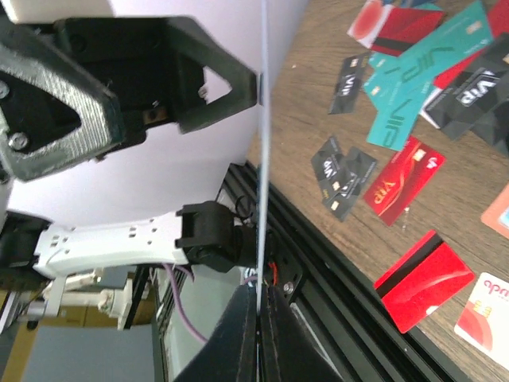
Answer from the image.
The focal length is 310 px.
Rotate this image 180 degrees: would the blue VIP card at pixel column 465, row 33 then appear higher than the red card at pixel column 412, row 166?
No.
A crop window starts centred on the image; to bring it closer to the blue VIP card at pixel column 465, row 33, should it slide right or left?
Right.
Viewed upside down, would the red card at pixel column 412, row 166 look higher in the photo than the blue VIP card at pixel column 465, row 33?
Yes.
